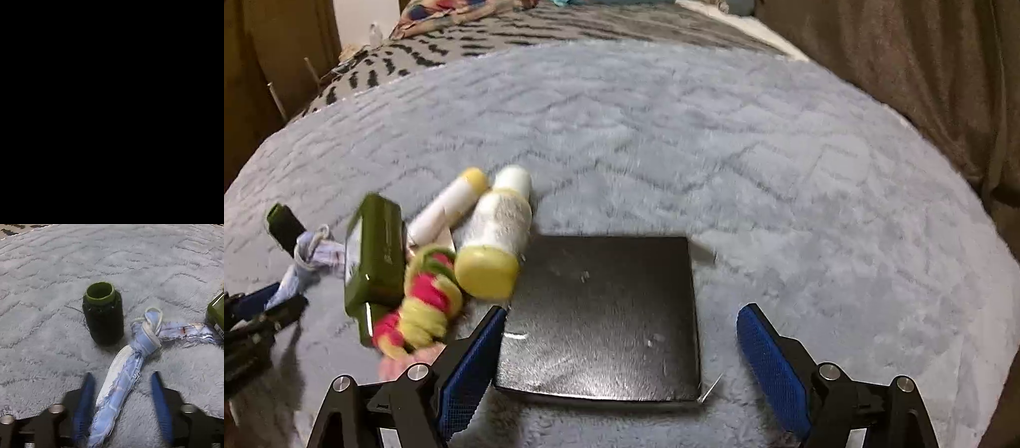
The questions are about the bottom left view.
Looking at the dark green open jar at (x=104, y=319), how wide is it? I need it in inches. approximately 1.0 inches
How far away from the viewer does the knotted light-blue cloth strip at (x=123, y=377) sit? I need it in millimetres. approximately 113 millimetres
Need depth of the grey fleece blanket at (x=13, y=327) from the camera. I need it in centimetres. approximately 14.8 centimetres
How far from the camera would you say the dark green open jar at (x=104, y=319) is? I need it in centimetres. approximately 11.1 centimetres
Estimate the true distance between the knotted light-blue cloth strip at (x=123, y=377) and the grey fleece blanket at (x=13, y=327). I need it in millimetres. approximately 124 millimetres
